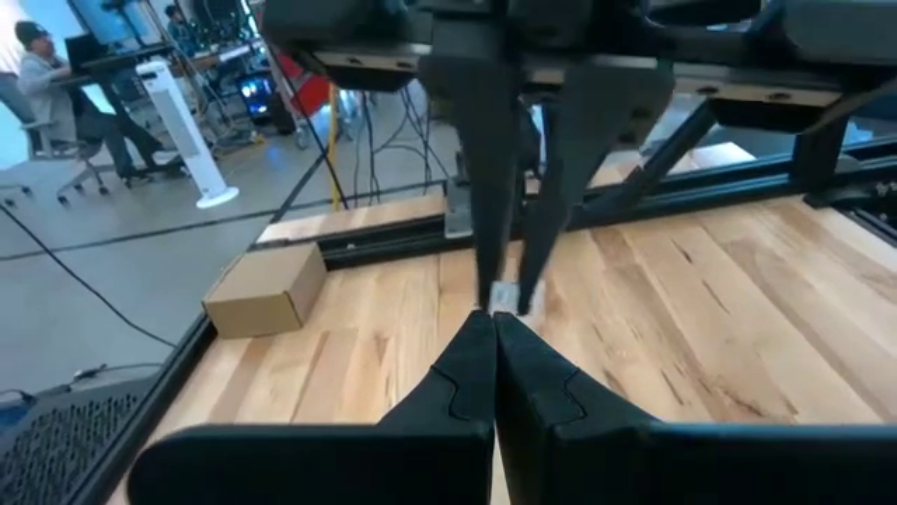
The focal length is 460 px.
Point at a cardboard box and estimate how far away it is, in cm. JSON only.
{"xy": [259, 300], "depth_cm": 49.6}
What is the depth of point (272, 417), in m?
0.410
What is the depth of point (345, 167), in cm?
317.7
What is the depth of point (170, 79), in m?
2.775
